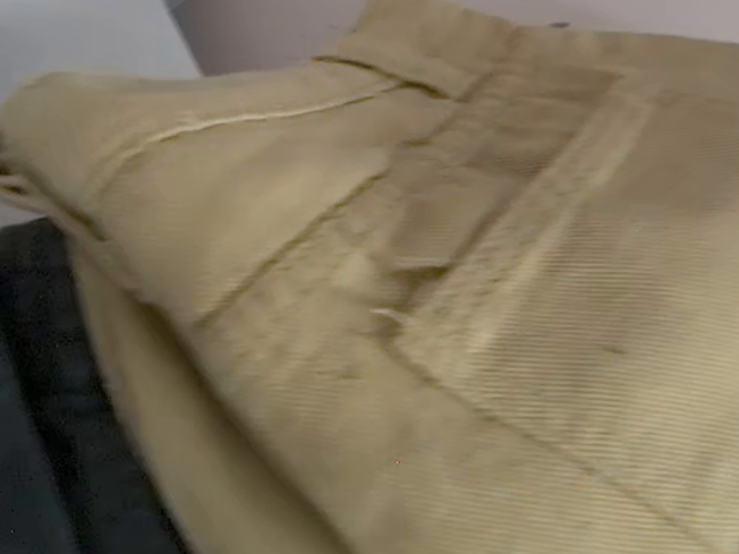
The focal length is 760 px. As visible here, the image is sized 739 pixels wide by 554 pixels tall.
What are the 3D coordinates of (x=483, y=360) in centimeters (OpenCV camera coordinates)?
(2.6, 1.8, 16.9)

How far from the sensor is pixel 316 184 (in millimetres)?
188

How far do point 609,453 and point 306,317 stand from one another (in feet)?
0.237

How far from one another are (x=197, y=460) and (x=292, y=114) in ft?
0.288

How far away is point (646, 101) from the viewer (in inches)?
8.72

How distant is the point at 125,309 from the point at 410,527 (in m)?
0.081

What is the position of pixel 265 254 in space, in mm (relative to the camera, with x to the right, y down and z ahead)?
(-23, -5, 174)

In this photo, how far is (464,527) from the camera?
15.7 cm

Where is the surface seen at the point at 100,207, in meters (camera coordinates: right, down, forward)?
(-0.059, -0.014, 0.172)

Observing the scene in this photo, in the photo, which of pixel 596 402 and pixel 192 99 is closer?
pixel 596 402

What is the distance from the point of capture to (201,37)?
20.58 inches

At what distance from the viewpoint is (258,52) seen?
51.3 cm

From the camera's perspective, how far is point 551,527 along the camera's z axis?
0.158 m

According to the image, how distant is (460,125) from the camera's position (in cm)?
22.0

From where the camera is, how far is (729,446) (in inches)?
6.88

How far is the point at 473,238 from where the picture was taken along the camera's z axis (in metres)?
0.186

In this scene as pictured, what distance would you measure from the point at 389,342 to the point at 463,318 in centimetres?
1.8

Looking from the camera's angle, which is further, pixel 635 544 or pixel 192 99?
pixel 192 99

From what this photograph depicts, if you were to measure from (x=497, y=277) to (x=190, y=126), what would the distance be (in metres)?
0.080

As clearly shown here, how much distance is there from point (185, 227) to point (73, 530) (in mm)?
68
